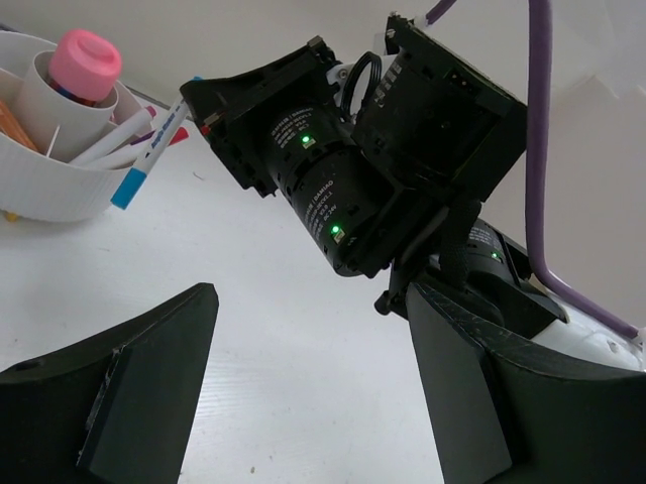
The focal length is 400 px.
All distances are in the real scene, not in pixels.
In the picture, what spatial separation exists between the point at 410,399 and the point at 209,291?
20.83 inches

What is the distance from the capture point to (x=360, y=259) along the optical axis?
0.208 meters

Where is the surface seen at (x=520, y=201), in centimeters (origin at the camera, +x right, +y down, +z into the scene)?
(43.2, -10.4, 87.3)

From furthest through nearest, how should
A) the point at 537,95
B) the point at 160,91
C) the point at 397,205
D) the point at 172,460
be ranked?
the point at 160,91
the point at 397,205
the point at 537,95
the point at 172,460

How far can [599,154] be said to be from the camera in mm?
776

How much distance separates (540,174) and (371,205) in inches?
2.96

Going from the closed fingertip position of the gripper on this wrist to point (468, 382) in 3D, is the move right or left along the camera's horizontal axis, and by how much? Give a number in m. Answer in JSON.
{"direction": "right", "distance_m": 0.037}

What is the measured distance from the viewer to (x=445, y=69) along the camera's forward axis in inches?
6.36

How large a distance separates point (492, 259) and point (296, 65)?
0.531 feet

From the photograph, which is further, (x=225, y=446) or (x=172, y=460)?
(x=225, y=446)

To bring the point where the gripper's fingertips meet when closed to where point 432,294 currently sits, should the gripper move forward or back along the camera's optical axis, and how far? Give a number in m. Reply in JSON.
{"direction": "back", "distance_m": 0.024}

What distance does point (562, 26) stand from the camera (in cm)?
68.0

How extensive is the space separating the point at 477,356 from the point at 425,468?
535 millimetres

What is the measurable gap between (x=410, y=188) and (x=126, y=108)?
1.086ft

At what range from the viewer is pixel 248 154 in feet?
0.842

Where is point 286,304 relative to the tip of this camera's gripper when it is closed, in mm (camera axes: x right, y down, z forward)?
(-47, 58, 373)

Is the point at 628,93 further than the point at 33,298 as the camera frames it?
Yes

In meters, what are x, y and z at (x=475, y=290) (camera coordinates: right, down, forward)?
(0.074, 0.021, 0.195)

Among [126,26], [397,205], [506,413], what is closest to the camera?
[506,413]

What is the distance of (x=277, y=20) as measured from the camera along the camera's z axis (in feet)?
1.809

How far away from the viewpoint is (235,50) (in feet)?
1.876

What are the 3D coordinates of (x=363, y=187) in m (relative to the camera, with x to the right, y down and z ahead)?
(0.019, -0.031, 0.202)

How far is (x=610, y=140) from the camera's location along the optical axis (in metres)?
0.765

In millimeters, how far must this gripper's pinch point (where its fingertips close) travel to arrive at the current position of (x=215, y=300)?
36

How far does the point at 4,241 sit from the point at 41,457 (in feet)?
1.127

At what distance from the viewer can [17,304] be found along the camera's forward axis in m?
0.304

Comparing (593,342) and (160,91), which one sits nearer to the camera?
(593,342)
